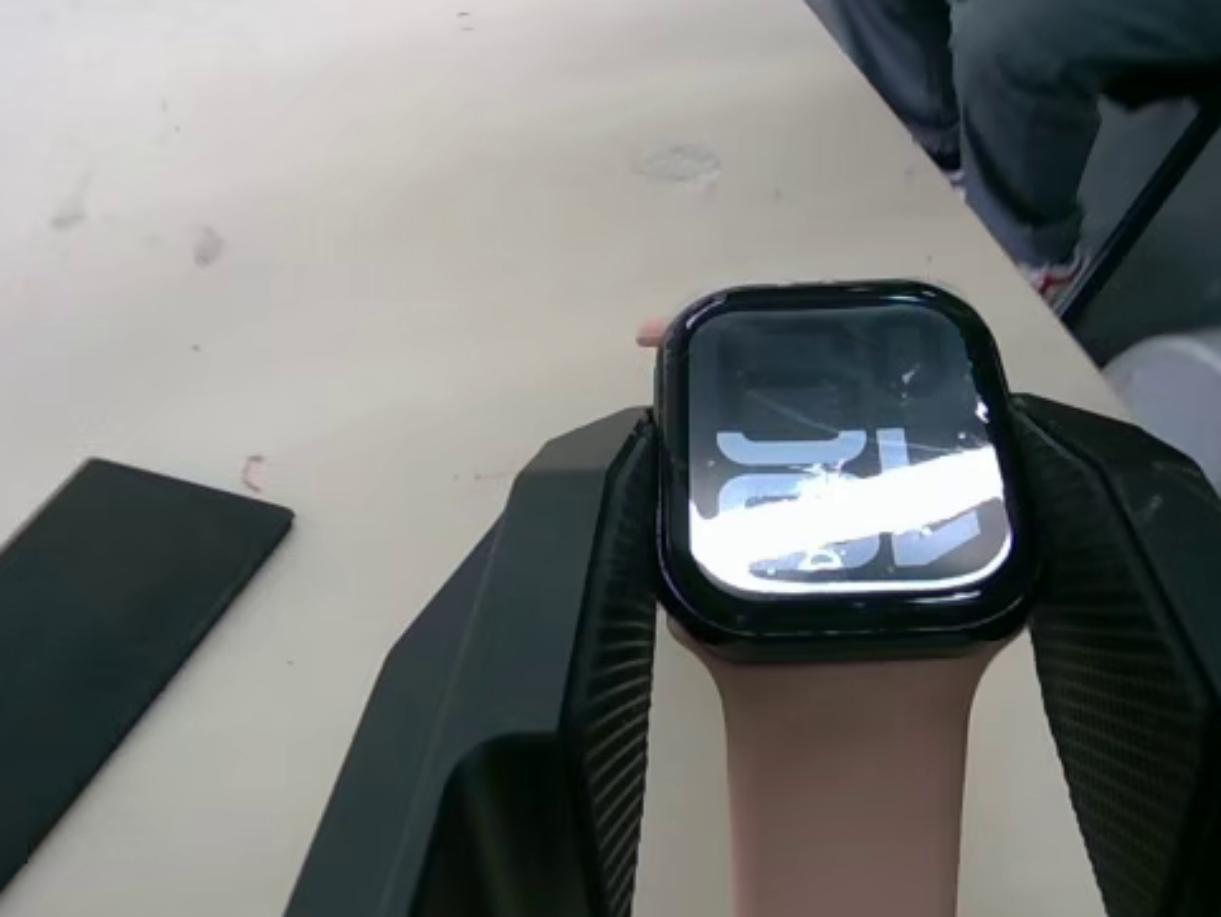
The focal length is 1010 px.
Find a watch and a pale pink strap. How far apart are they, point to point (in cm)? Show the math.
Watch: at (844, 538), depth ≈ 8.7 cm
Pale pink strap: at (844, 753), depth ≈ 8.8 cm
Difference across the image ≈ 1.9 cm
Depth difference = 8.8 - 8.7 = 0.1 cm
Distance = √(difference across the image² + depth difference²) = √(1.9² + 0.1²) = 1.9 cm
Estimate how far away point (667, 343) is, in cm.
10.2
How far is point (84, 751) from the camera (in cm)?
18.2
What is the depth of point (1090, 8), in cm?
93.9
